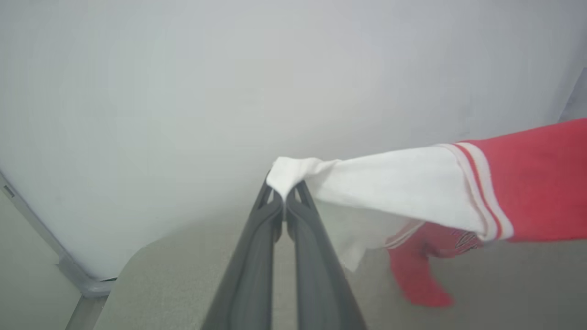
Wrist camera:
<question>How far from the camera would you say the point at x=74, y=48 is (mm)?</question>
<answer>489mm</answer>
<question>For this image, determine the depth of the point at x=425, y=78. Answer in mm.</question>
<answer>660mm</answer>
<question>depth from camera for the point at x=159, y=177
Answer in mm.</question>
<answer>656mm</answer>
